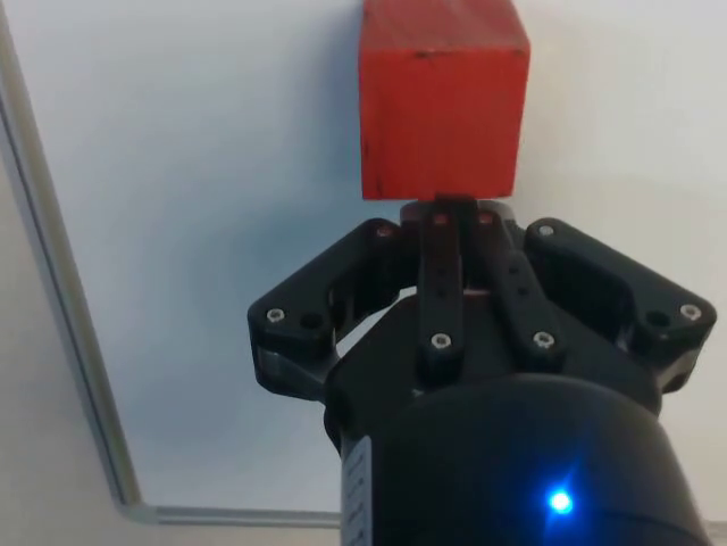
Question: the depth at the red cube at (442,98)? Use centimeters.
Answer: 17.8

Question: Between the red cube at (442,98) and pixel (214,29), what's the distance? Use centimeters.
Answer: 10.9

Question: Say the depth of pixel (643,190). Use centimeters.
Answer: 28.3

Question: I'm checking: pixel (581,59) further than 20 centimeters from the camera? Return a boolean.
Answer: True

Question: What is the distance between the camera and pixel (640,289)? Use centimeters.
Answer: 15.9

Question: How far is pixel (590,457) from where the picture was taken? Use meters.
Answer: 0.106

